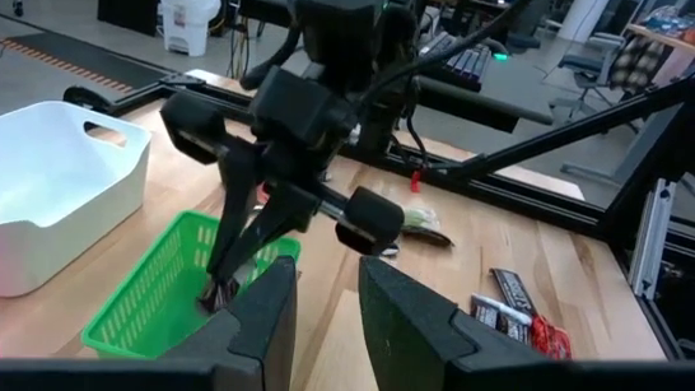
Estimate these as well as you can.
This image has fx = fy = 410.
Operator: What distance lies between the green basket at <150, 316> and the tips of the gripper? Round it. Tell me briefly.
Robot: Distance from the claw tips to the green basket at <150, 316> is estimated at 26 centimeters.
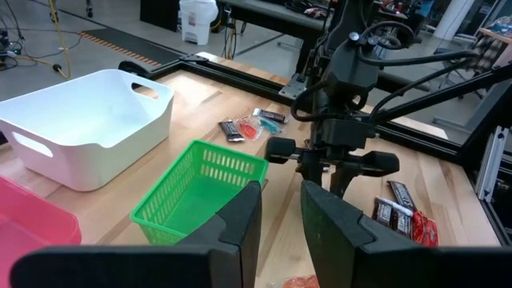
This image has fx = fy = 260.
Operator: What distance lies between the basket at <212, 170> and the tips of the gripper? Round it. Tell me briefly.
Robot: Distance from the claw tips to the basket at <212, 170> is estimated at 28 centimeters.
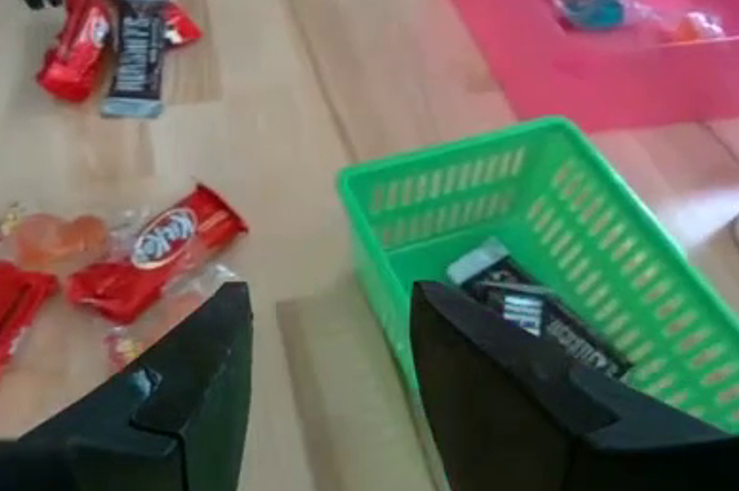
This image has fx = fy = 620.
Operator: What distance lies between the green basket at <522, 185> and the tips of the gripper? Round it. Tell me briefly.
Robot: Distance from the claw tips to the green basket at <522, 185> is estimated at 21 centimeters.
